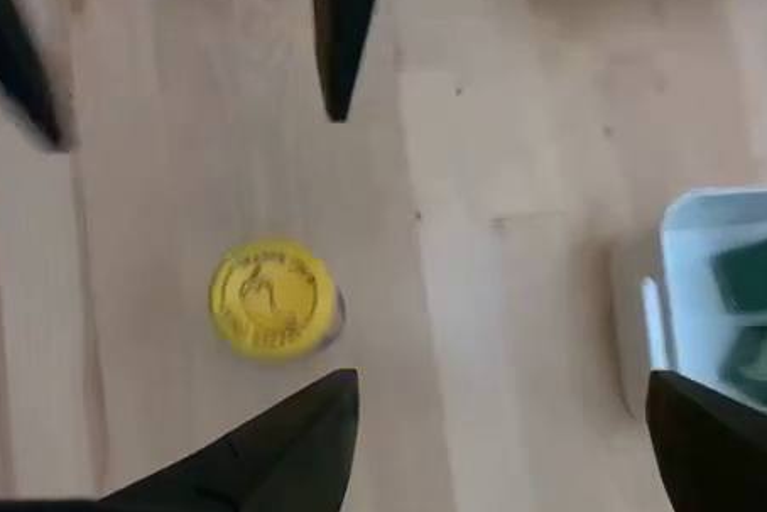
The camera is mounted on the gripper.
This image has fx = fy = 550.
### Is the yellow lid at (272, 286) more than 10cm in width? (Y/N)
N.

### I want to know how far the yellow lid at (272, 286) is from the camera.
217mm.

